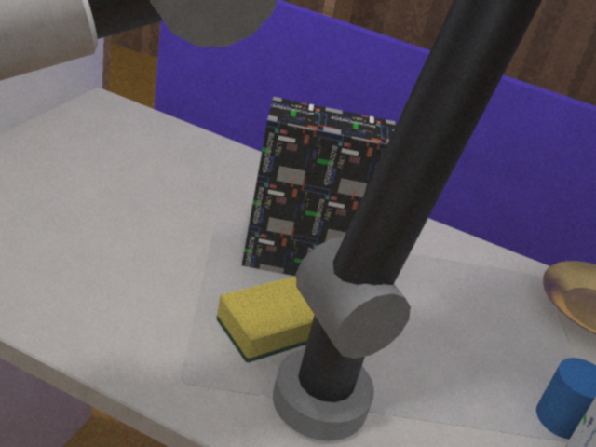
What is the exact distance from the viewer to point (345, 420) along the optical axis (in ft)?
2.227

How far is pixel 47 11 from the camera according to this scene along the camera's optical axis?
0.360m

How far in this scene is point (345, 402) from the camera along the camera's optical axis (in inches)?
27.26

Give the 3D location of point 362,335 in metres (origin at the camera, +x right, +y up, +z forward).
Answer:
(0.056, -0.097, 0.623)

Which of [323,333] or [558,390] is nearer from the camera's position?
[323,333]

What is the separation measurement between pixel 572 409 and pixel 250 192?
0.514 m

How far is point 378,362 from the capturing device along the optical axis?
2.609 ft

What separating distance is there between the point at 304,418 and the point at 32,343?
0.286 m

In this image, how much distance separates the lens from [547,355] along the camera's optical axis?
0.858 m

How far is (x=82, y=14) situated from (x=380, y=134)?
472 millimetres

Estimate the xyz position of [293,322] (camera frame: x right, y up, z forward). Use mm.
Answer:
(-4, -106, 769)

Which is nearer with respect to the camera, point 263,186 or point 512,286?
point 263,186

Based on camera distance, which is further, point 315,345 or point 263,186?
point 263,186

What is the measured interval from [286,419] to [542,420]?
0.917 ft

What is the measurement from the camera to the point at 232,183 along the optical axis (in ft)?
3.411

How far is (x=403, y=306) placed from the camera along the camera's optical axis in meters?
0.624

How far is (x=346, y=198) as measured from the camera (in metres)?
0.823

